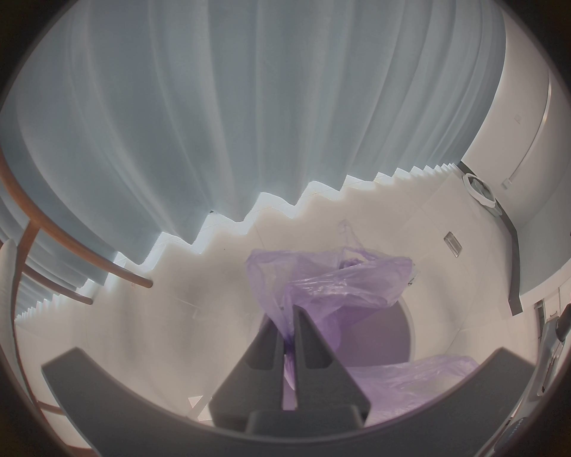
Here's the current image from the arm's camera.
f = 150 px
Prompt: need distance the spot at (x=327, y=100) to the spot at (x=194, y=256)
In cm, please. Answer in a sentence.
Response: The distance from the spot at (x=327, y=100) to the spot at (x=194, y=256) is 63.2 cm.

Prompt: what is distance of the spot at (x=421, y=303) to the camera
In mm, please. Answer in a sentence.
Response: From the lens, the spot at (x=421, y=303) is about 386 mm away.

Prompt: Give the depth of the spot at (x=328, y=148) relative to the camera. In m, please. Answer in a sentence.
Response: Seen from the camera, the spot at (x=328, y=148) lies at a depth of 0.494 m.

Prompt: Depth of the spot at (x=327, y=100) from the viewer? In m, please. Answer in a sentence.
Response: The depth of the spot at (x=327, y=100) is 0.357 m.

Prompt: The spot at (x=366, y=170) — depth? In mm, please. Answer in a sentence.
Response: The depth of the spot at (x=366, y=170) is 621 mm.

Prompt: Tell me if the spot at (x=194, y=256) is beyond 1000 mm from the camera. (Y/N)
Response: N

